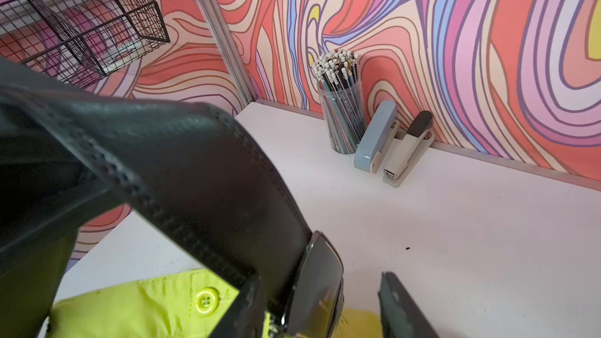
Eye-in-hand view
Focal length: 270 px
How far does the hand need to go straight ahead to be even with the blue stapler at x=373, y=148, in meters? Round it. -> Looks like 0.38 meters.
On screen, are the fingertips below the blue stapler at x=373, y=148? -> Yep.
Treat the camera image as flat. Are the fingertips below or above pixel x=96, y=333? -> The fingertips appear above pixel x=96, y=333 in the camera image.
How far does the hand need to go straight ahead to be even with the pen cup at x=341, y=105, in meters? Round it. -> Looks like 0.41 meters.
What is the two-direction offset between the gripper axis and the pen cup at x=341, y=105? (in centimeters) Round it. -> Shift 3 centimeters to the right and 9 centimeters down.
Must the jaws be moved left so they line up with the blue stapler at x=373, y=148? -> Nope.
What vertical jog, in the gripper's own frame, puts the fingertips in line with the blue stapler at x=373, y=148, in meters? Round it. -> Go 0.16 meters down.
